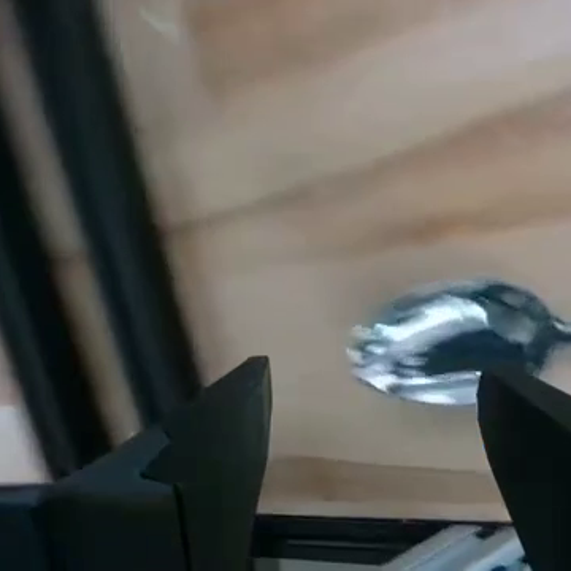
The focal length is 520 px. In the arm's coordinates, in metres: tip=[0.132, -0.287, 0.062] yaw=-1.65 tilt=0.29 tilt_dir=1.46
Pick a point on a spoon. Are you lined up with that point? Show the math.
Spoon: pixel (462, 325)
Going straight down, the gripper lands at: (411, 298)
Error right in the image ≈ 0.016 m
Error up in the image ≈ -0.005 m
Image right, in the arm's axes = (cos(yaw), sin(yaw)) = (cos(-1.65), sin(-1.65)) = (-0.079, -0.997)
Image up, in the arm's axes = (-sin(yaw), cos(yaw)) = (0.997, -0.079)
Move = error right · image right + error up · image up = 0.016 · (-0.079, -0.997) + (-0.005) · (0.997, -0.079) = (-0.006, -0.016) m
New position = tip + move = (0.132, -0.287) + (-0.006, -0.016) = (0.126, -0.303) m
Distance to move = √((-0.006)² + (-0.016)²) = 0.017 m
Lined up (within 0.02 m)? 0.017 < 0.02, so yes
